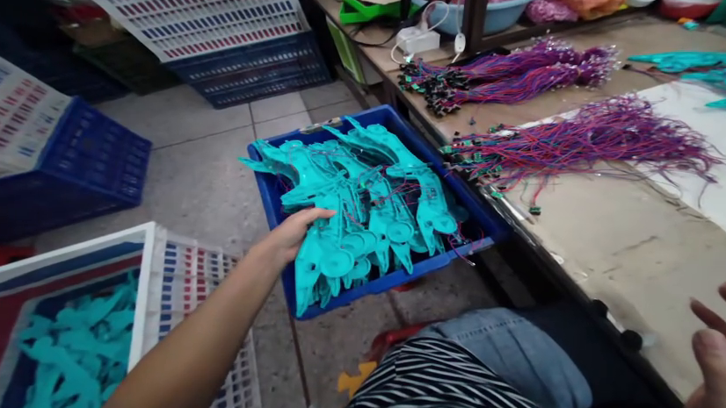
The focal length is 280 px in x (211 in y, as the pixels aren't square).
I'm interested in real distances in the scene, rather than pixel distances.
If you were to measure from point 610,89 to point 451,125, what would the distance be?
0.320m

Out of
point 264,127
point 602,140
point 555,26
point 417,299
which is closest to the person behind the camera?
point 602,140

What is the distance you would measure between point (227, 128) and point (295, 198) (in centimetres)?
148.4

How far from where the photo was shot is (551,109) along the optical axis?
437mm

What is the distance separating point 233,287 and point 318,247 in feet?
0.351

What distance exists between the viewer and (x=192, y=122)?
184.7 cm

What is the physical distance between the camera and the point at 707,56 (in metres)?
0.407

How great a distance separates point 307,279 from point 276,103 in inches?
65.47

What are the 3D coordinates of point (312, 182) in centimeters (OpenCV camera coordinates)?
(-8.1, -4.9, 47.5)

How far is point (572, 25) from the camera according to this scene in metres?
0.540

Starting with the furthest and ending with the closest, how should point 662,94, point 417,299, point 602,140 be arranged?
point 417,299 > point 662,94 > point 602,140

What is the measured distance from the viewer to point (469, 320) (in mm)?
440

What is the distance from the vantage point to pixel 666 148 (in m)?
0.330

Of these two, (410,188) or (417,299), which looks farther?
(417,299)

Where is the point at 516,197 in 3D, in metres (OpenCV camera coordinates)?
(0.219, -0.011, 0.374)

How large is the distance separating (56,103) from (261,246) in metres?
1.645

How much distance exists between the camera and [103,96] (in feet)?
6.373

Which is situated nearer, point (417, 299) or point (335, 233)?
point (335, 233)

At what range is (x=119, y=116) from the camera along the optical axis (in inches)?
77.14

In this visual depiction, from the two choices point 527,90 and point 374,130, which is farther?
point 374,130

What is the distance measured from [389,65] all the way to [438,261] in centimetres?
57.5

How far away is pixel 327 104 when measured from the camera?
158.7cm

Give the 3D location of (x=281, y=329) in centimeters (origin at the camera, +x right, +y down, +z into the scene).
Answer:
(-26.6, 55.0, 107.8)
